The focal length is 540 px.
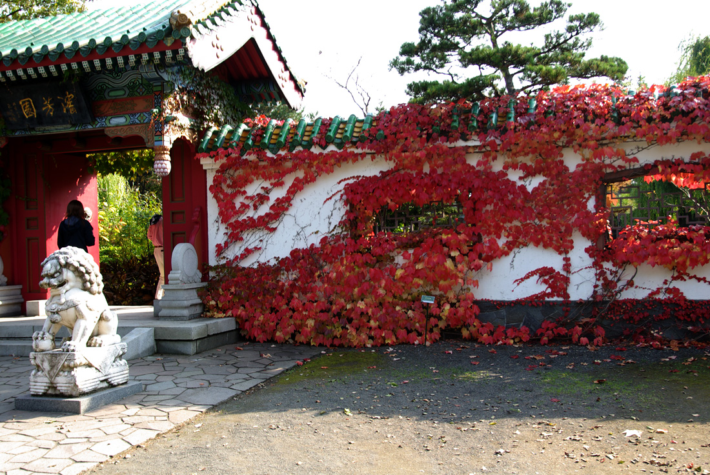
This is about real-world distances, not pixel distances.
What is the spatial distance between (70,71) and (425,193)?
488 centimetres

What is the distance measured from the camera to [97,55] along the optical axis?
6504mm

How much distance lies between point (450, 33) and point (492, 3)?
149 centimetres

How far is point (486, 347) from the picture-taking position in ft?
20.9

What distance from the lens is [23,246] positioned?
28.2ft

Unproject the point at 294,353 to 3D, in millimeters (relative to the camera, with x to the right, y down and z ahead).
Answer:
(-733, 1401, 6434)

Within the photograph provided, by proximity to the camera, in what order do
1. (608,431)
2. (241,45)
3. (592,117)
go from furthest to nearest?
(241,45) → (592,117) → (608,431)

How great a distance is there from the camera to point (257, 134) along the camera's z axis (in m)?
7.62

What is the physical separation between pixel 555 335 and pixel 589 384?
5.91 ft

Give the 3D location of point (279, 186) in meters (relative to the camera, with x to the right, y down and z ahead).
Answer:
(-1.07, -0.72, 7.57)

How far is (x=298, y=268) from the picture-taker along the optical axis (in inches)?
284

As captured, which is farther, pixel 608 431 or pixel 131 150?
pixel 131 150

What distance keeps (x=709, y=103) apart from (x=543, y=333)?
3197 mm

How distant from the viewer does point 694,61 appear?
819 inches

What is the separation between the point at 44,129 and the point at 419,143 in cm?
537

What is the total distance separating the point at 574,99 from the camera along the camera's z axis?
254 inches

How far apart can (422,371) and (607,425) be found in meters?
1.97

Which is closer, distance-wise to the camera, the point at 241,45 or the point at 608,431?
the point at 608,431

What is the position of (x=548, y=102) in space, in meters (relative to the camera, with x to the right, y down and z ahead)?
(2.37, -1.65, 6.55)

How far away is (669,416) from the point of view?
3939 mm

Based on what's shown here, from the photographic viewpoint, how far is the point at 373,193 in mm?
7039

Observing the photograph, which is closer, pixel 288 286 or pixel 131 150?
pixel 288 286

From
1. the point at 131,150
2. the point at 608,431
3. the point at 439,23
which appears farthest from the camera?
the point at 439,23
